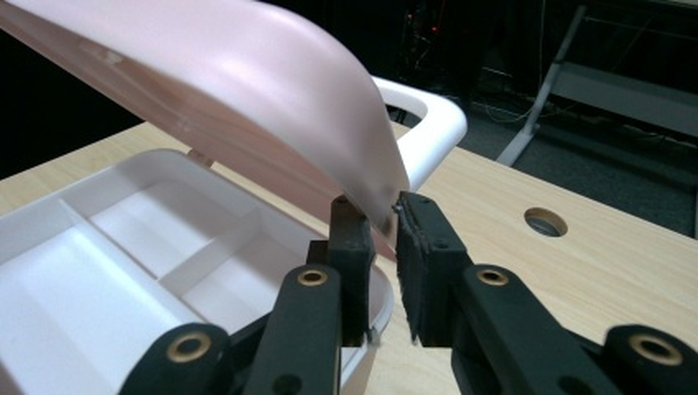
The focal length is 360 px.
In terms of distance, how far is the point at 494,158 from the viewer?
65.05 inches

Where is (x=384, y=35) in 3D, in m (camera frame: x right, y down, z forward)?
(0.140, -0.628, 1.384)

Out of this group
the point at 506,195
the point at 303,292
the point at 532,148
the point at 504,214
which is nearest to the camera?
the point at 303,292

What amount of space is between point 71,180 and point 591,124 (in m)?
2.318

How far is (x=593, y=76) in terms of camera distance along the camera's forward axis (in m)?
1.551

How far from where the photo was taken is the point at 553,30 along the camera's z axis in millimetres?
1691

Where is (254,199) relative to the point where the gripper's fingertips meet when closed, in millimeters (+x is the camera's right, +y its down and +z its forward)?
(-70, -5, 122)

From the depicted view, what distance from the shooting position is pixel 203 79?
7.3cm

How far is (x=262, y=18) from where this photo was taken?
0.080 meters

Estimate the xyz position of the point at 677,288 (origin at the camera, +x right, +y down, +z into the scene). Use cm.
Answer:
(33.4, 9.3, 36.1)

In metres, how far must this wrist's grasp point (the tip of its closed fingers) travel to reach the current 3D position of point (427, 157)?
0.106

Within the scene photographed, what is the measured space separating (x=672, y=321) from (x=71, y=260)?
0.496 m

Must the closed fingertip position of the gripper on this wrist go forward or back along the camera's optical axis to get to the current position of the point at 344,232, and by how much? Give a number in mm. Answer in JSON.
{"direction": "back", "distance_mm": 27}

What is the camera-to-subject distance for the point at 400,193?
11.4 cm

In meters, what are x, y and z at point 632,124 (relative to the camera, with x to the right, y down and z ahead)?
(1.484, -0.381, 1.851)

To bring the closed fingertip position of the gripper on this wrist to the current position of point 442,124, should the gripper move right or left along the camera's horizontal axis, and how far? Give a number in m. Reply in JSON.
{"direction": "right", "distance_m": 0.049}

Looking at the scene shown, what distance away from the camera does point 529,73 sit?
6.164 feet

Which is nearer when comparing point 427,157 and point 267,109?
point 267,109

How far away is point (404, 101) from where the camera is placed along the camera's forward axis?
236 millimetres

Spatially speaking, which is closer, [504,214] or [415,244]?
[415,244]

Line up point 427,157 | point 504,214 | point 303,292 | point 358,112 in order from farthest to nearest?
point 504,214 > point 427,157 > point 358,112 > point 303,292

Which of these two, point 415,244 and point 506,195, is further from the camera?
point 506,195

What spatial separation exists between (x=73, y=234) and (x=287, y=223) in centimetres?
14.9

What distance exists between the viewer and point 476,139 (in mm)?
1784

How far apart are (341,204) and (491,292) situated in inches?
2.00

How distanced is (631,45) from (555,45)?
33.0 cm

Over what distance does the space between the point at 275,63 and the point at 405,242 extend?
0.052 meters
